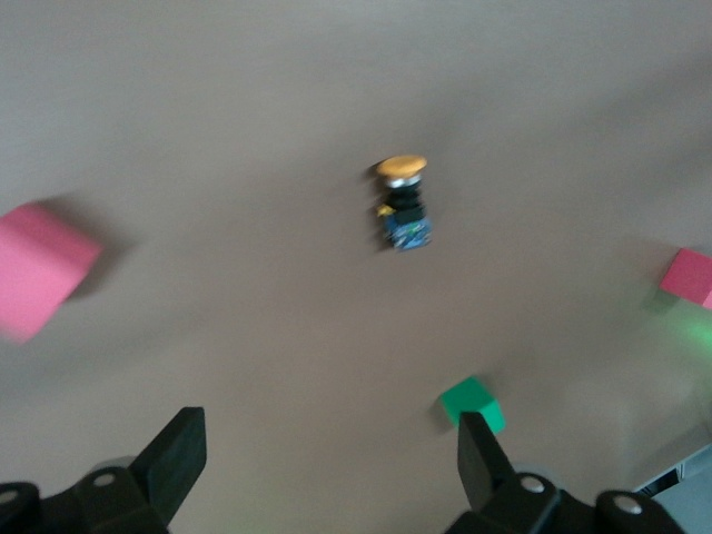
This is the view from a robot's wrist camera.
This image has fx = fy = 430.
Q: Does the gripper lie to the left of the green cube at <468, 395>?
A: Yes
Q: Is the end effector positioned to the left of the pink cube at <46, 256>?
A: No
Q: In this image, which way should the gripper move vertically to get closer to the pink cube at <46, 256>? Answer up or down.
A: Up
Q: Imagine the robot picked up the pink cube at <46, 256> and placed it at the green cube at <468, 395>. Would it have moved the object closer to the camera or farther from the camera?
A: Farther
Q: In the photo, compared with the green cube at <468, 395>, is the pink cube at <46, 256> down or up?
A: Up
